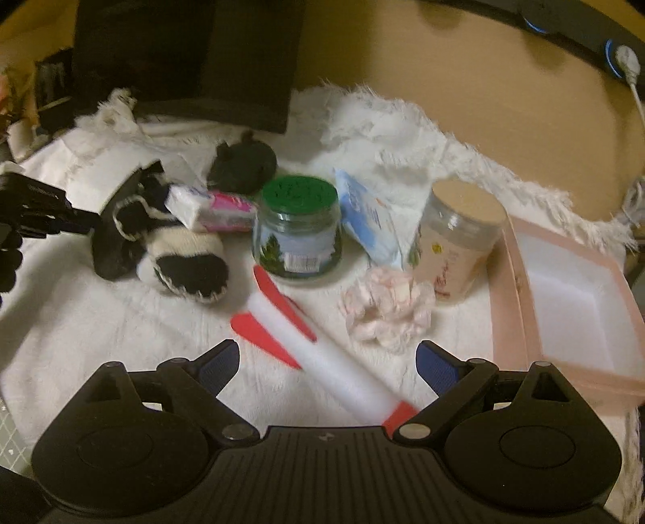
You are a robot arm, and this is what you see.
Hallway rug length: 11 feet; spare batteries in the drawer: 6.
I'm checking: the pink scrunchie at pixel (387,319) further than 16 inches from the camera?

no

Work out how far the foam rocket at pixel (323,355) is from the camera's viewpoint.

7.6 inches

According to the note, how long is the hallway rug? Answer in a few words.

11 feet

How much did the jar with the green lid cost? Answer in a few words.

Can't tell from the photo.

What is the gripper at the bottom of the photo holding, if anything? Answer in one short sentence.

The gripper isn't holding anything.

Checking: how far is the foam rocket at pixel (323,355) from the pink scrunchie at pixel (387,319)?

2.3 inches

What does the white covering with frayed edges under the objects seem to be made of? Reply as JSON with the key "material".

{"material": "fabric"}

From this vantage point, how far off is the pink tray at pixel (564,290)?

12.0 inches

